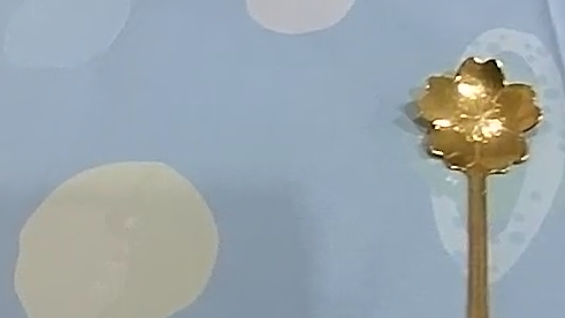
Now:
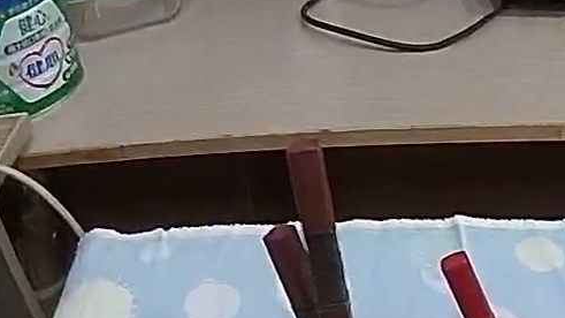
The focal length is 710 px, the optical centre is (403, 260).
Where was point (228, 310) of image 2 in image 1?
out of view
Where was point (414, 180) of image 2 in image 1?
out of view
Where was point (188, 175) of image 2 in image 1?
out of view
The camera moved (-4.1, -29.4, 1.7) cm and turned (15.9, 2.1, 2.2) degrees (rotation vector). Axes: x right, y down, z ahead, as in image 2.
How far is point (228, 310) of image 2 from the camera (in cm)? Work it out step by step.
Same point in image 1: out of view, so can't triangulate
Estimated depth ≈ 42.8 cm
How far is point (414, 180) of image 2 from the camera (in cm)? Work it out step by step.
Same point in image 1: out of view, so can't triangulate
Estimated depth ≈ 63.7 cm
